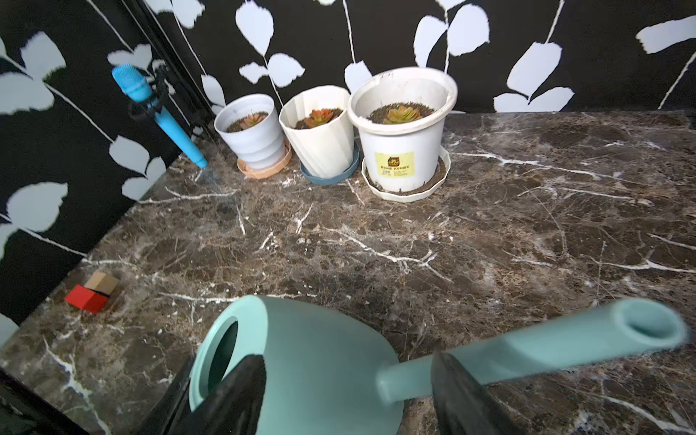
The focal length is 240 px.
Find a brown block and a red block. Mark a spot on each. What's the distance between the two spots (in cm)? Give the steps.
Brown block: at (102, 283), depth ≈ 45.1 cm
Red block: at (83, 298), depth ≈ 43.3 cm
Offset in the image plane ≈ 2.7 cm
Depth offset = 45.1 − 43.3 = 1.8 cm
Straight-line distance = √(offset in the image plane² + depth offset²) = √(2.7² + 1.8²) = 3.2 cm
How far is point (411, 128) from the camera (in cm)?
33.5
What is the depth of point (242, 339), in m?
0.180
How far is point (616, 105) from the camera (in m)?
0.487
